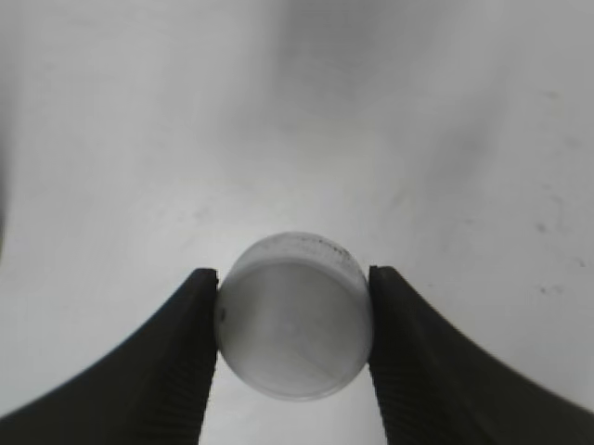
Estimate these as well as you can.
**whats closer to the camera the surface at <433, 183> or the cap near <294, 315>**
the cap near <294, 315>

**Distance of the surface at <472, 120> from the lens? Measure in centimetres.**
about 19.8 cm

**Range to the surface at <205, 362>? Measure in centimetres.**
about 10.2 cm

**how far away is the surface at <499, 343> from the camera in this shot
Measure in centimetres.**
about 22.5 cm

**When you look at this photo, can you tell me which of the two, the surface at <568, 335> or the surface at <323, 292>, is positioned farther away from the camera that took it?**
the surface at <568, 335>

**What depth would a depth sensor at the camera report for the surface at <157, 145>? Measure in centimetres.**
about 19.9 cm

